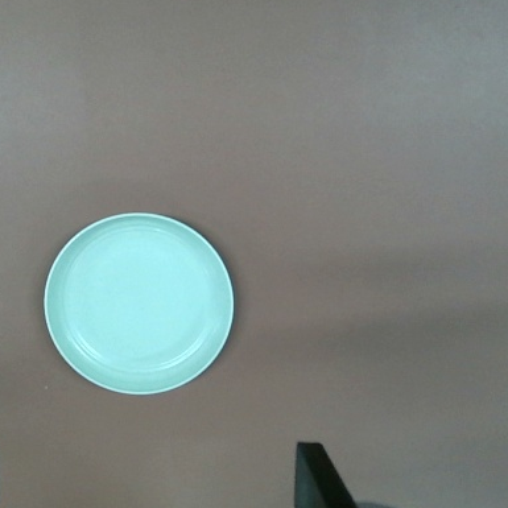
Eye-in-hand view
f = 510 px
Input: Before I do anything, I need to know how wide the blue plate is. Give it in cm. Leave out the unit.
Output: 19.8
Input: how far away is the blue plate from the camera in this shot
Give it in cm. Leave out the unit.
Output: 55.3
